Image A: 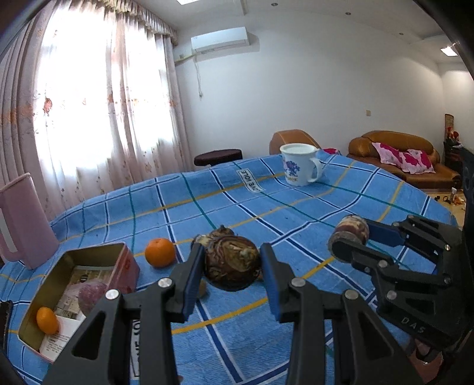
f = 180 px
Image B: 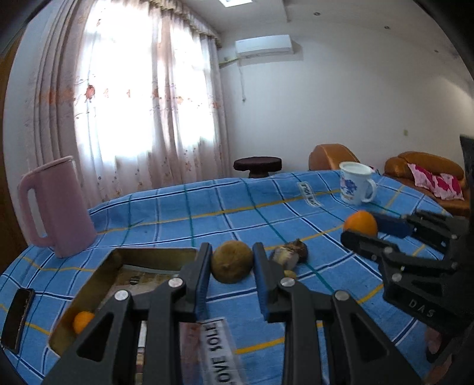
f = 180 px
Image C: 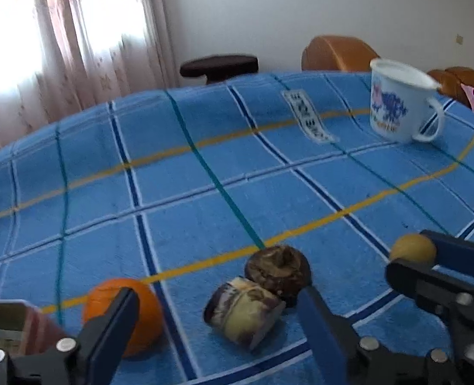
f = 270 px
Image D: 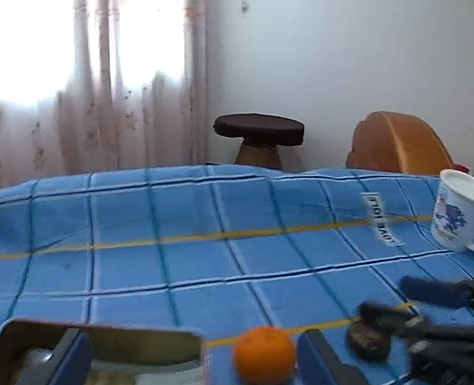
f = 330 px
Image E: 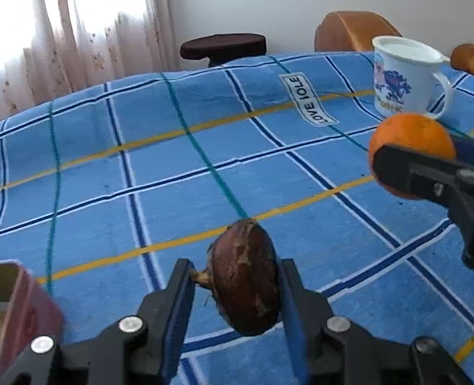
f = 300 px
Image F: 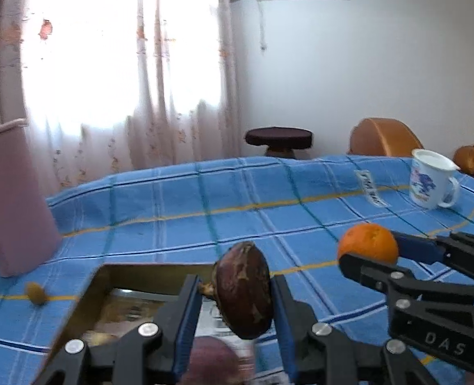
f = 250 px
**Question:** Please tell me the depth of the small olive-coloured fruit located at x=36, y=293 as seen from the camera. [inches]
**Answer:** Approx. 8.0 inches.

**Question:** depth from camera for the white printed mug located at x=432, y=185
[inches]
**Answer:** Approx. 14.6 inches.

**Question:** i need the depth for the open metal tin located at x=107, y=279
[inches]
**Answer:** Approx. 8.6 inches.

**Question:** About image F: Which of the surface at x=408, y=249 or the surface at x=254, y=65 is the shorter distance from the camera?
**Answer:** The surface at x=408, y=249.

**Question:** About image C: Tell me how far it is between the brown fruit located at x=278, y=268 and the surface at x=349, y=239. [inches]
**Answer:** Approx. 2.9 inches.

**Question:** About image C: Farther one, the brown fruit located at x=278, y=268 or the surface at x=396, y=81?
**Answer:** The surface at x=396, y=81.

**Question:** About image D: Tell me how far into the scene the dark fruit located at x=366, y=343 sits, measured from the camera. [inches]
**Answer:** Approx. 9.0 inches.

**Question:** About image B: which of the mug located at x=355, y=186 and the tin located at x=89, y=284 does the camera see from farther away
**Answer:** The mug.

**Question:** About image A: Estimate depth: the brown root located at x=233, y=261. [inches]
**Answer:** Approx. 4.0 inches.

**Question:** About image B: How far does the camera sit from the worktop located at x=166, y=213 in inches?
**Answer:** Approx. 16.5 inches.

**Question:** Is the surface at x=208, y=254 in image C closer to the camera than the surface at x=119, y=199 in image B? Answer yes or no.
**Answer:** Yes.

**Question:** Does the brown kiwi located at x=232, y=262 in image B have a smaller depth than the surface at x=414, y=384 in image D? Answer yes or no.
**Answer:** Yes.

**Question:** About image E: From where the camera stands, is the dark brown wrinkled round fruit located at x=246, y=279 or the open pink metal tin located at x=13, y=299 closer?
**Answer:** The dark brown wrinkled round fruit.

